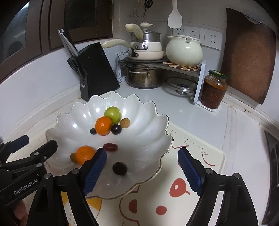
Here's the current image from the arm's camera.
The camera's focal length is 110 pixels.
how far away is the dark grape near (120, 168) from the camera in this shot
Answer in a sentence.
The image puts the dark grape near (120, 168) at a depth of 184 millimetres.

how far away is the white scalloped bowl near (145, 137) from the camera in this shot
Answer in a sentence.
The image puts the white scalloped bowl near (145, 137) at a depth of 255 millimetres.

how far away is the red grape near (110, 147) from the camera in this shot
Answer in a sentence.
The image puts the red grape near (110, 147) at a depth of 224 millimetres.

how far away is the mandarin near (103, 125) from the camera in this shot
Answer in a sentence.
The image puts the mandarin near (103, 125) at a depth of 248 millimetres.

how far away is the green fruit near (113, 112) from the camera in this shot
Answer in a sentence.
The image puts the green fruit near (113, 112) at a depth of 278 millimetres.

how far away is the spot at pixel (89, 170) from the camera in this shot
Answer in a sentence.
The image puts the spot at pixel (89, 170) at a depth of 73 millimetres.

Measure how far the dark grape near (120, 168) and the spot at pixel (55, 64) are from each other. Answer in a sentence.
Measured in 3D, the distance from the dark grape near (120, 168) to the spot at pixel (55, 64) is 458 millimetres.

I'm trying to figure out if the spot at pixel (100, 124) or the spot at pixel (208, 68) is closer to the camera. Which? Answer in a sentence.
Of the spot at pixel (100, 124) and the spot at pixel (208, 68), the shallower in depth is the spot at pixel (100, 124).

